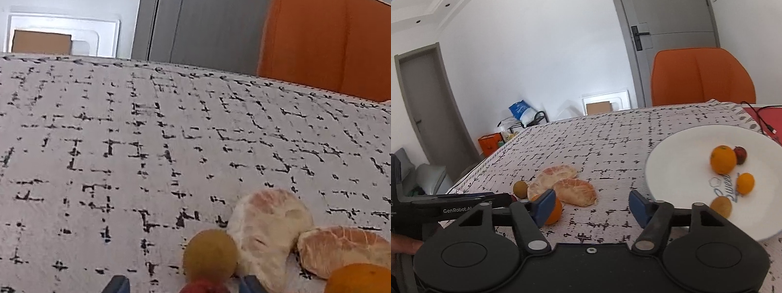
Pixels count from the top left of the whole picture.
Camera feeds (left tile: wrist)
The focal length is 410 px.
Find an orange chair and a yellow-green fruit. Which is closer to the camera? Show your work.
Orange chair: at (345, 41), depth: about 79.4 cm
Yellow-green fruit: at (210, 254), depth: about 19.0 cm
Compare the depths: 19.0 < 79.4
Closer: yellow-green fruit
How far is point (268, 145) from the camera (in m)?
0.337
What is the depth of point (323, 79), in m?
0.777
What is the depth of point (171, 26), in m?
1.602
